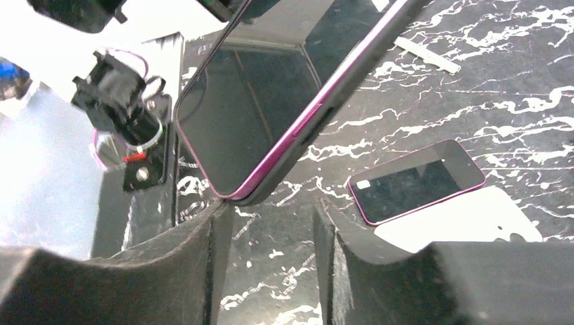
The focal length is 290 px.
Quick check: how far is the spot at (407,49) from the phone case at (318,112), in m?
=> About 0.438 m.
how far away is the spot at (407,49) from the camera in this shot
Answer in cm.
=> About 47.0 cm.
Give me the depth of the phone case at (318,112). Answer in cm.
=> About 10.7 cm.
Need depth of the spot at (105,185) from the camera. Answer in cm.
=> About 46.5 cm.
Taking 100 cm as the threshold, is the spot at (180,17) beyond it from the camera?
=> No.
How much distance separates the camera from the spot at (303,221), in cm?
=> About 36.1 cm.
